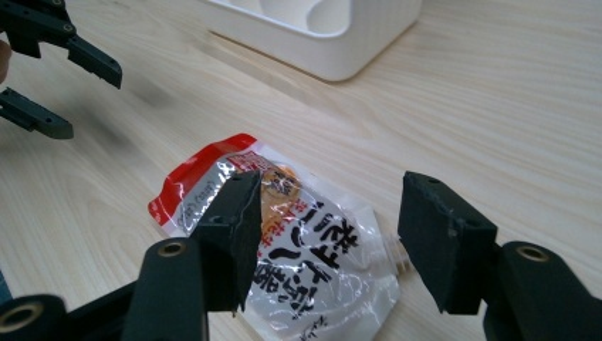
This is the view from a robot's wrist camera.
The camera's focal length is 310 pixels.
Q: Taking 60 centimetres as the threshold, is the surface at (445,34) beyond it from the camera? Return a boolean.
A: False
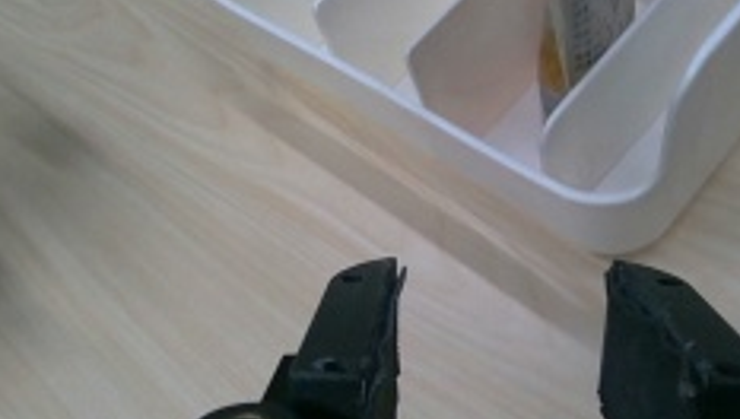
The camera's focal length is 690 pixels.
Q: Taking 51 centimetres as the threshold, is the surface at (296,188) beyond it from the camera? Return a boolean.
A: False
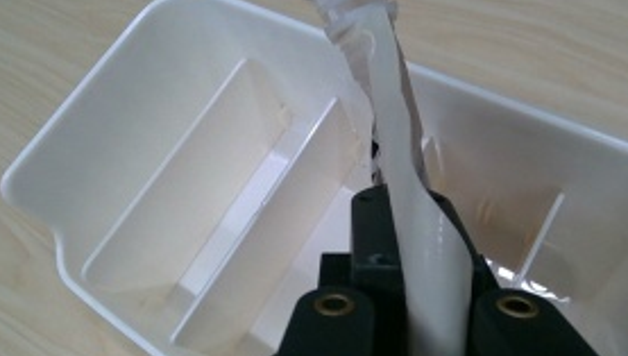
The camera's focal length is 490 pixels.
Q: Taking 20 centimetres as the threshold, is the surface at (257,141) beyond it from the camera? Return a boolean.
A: True
